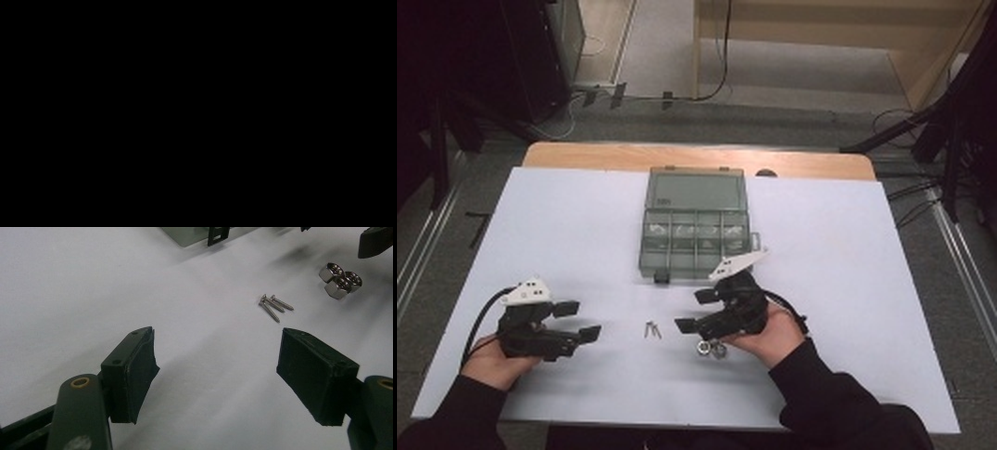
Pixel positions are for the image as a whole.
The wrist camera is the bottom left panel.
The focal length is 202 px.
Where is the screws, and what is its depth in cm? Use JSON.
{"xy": [273, 306], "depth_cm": 18.2}
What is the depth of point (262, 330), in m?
0.166
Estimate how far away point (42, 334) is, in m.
0.123
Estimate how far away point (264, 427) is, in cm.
12.8
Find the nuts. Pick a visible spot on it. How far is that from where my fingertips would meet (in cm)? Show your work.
Where the fingertips would meet: pixel (214, 341), depth ~ 11.2 cm
Nuts: pixel (340, 280), depth ~ 20.9 cm
Ahead = object depth - fingertip depth = 20.9 - 11.2 = 9.7 cm
Right of the fingertips ~ 14.1 cm
Down from the fingertips ~ -6.3 cm
Distance = sqrt(ahead**2 + right**2 + down**2) = sqrt(9.7**2 + 14.1**2 + (-6.3)**2) = 18.2 cm
